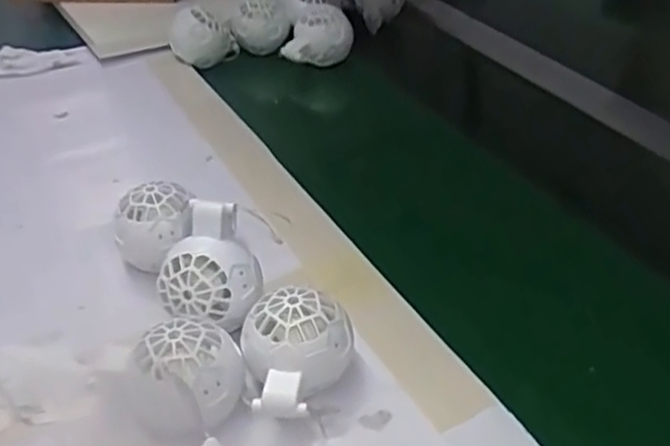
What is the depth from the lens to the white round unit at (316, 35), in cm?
79.1
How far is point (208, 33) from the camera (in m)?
0.758
